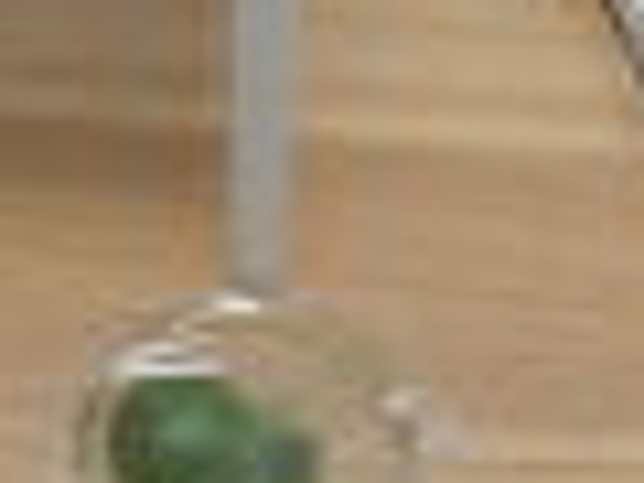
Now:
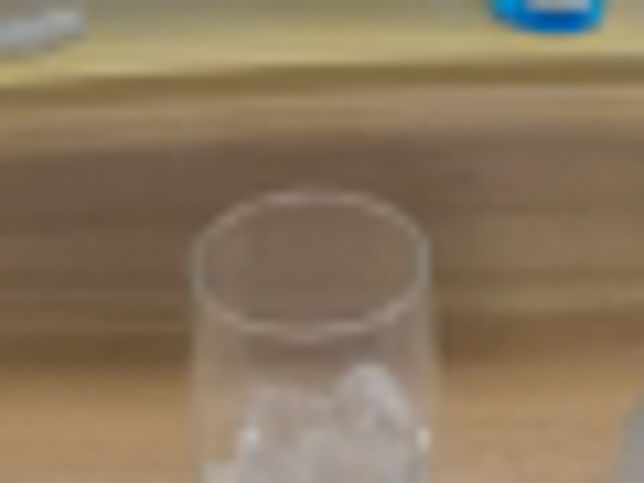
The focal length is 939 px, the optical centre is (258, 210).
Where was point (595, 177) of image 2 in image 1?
out of view
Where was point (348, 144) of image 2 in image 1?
out of view
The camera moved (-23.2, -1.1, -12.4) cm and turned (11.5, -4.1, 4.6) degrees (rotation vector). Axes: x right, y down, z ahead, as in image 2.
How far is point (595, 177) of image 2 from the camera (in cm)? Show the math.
In image 1: out of view, so can't triangulate
Depth ~ 50.5 cm
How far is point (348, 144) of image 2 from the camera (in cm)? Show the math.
In image 1: out of view, so can't triangulate
Depth ~ 55.2 cm
